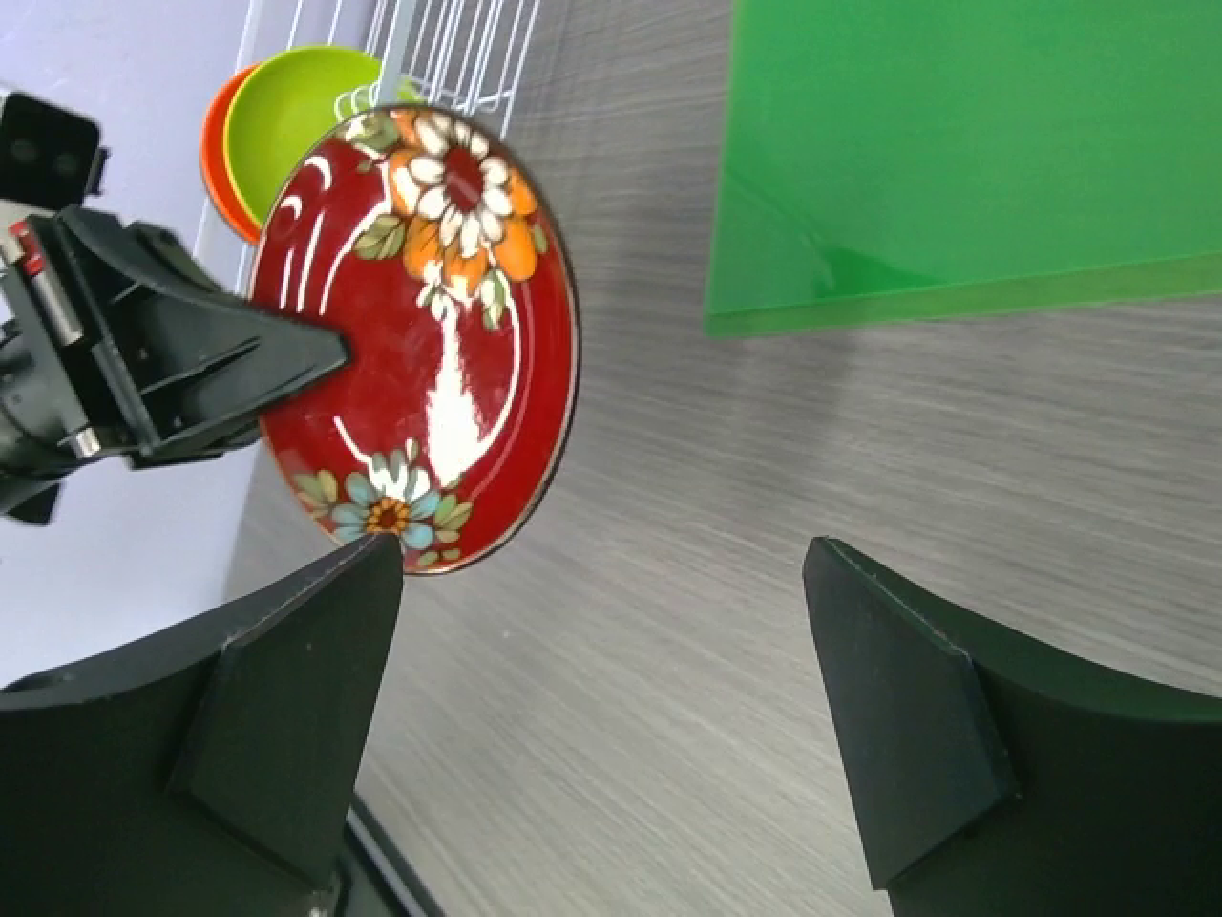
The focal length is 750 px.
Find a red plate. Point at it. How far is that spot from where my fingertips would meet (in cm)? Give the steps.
Where the fingertips would meet: pixel (599, 548), depth ≈ 14.9 cm
Red plate: pixel (413, 239), depth ≈ 25.8 cm
Ahead = object depth − fingertip depth = 25.8 − 14.9 = 10.9 cm
Right of the fingertips ≈ -6.7 cm
Down from the fingertips ≈ -9.3 cm
Straight-line distance = √(ahead² + right² + down²) = √(10.9² + (-6.7)² + (-9.3)²) = 15.8 cm
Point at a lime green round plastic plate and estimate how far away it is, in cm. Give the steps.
Pixel: (281, 113)
Edges: (232, 179), (336, 48)
Apparent span = √((336 − 232)² + (179 − 48)²) = 167 px
Physical span ≈ 11.8 cm
Depth = focal length × physical span ÷ apparent span = 750 × 11.8 ÷ 167 = 53.0 cm
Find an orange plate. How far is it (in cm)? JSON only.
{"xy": [218, 182], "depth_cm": 52.8}
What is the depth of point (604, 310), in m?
0.42
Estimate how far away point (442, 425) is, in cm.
25.9
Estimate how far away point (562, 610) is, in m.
0.41
